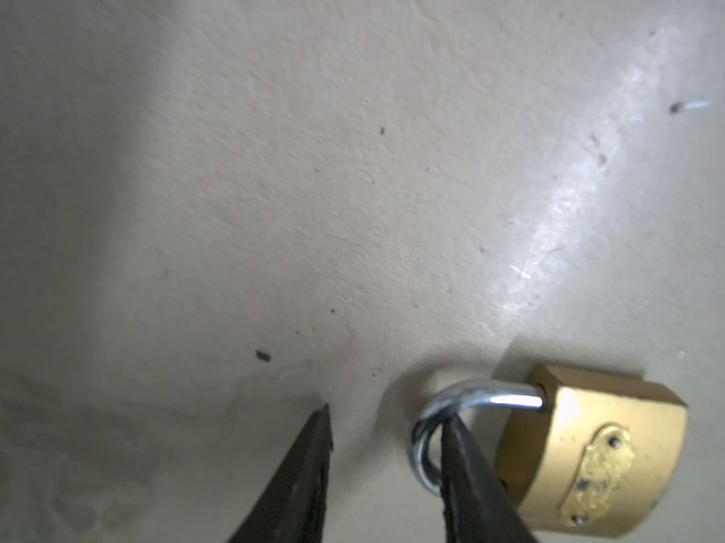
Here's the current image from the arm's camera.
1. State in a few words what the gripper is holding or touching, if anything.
Possibly the padlock's shackle
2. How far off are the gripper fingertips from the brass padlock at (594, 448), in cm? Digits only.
5.5
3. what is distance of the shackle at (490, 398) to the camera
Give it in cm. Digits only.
8.6
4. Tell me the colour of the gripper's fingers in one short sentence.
The gripper's fingers are black.
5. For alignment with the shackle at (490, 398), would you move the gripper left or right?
right
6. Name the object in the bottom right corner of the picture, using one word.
Padlock
